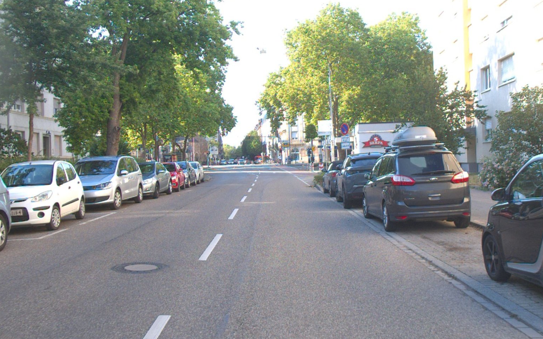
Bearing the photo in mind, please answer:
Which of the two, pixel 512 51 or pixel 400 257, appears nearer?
pixel 400 257

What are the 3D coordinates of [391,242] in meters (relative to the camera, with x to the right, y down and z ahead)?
(2.24, 1.29, 10.62)

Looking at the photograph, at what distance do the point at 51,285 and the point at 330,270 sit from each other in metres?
3.59

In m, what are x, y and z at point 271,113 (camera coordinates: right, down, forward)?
(-0.02, -7.44, 79.18)

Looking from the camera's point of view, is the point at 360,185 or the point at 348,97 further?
the point at 348,97

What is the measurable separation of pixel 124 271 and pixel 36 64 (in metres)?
17.0

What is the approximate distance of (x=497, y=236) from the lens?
7.06 m

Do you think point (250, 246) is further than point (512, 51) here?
No

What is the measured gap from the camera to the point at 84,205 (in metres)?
15.6

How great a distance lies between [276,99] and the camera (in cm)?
7298

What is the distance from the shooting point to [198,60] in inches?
1471

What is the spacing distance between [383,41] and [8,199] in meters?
65.7

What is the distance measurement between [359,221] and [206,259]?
20.3 ft

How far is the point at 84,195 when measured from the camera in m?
15.5

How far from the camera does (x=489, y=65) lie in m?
31.4

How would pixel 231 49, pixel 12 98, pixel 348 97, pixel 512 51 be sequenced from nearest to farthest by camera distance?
pixel 12 98 < pixel 512 51 < pixel 231 49 < pixel 348 97

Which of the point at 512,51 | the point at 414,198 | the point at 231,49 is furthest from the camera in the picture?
the point at 231,49

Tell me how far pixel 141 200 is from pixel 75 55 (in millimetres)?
6885

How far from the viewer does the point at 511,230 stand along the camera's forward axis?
6662mm

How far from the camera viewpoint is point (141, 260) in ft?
28.3

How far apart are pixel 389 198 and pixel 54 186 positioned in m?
7.57

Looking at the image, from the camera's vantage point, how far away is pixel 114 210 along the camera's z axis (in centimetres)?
1814

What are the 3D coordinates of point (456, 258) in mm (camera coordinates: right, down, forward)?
(2869, 1315, 8801)
